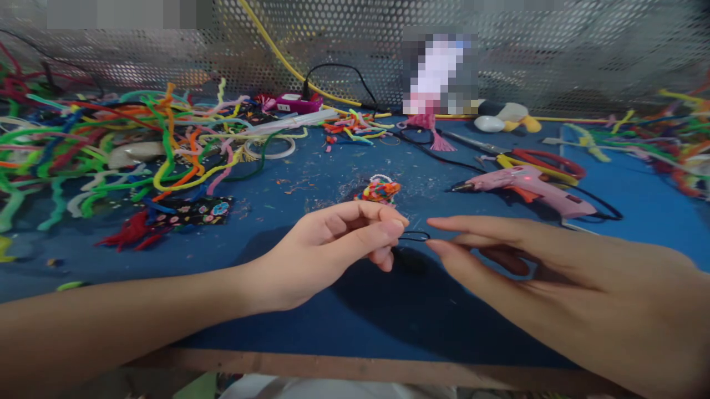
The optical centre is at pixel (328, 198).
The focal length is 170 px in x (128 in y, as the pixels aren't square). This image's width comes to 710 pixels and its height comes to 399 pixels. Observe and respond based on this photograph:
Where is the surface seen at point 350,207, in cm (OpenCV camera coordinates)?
(1.8, 1.0, 14.1)

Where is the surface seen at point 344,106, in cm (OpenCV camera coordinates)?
(4.0, -29.8, 43.0)

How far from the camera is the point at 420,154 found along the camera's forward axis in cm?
31.3

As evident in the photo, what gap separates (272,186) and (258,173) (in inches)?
1.61

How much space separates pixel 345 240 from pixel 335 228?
0.081 feet

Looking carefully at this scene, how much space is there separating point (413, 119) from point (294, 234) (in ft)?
1.303

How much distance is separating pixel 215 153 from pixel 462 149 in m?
0.439

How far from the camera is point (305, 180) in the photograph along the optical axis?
0.858 feet

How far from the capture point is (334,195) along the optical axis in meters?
0.244

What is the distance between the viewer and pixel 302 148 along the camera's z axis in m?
0.316

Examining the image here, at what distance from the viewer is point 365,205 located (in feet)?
0.455

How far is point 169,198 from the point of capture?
0.758 ft

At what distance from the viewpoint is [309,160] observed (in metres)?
0.294

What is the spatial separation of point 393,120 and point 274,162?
299 millimetres

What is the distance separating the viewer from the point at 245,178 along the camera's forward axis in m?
0.254

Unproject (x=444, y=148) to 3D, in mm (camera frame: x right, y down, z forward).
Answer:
(217, -123, 325)

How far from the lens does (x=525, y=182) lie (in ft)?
0.782
